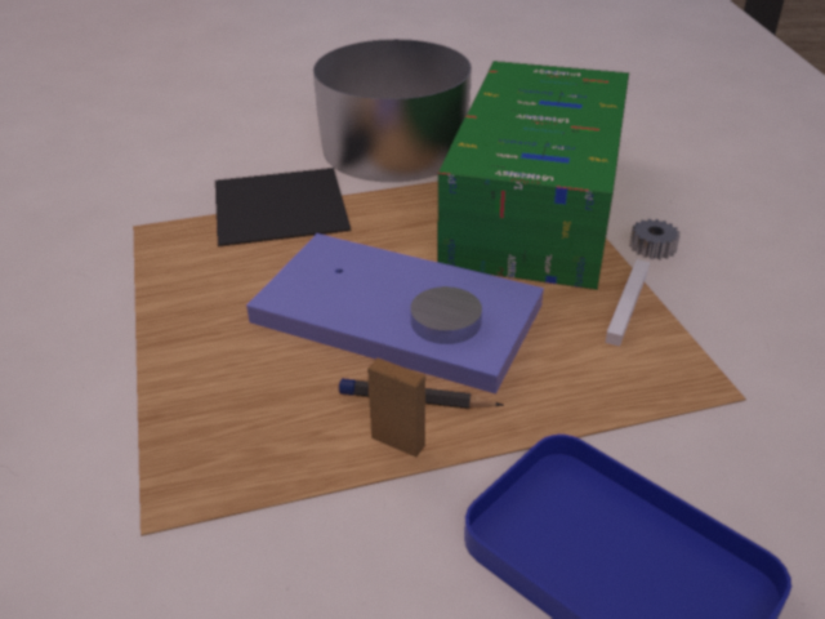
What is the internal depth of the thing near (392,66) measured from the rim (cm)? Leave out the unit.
6.7
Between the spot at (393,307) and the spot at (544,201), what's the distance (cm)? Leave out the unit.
11.3
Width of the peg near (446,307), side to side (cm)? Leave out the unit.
4.2
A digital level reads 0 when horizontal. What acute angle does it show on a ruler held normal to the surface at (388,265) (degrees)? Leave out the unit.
90
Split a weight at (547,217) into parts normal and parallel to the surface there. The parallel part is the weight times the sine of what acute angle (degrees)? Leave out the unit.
90
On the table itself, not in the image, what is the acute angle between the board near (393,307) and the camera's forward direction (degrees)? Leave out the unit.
66
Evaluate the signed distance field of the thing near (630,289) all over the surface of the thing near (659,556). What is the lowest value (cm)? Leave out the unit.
9.4
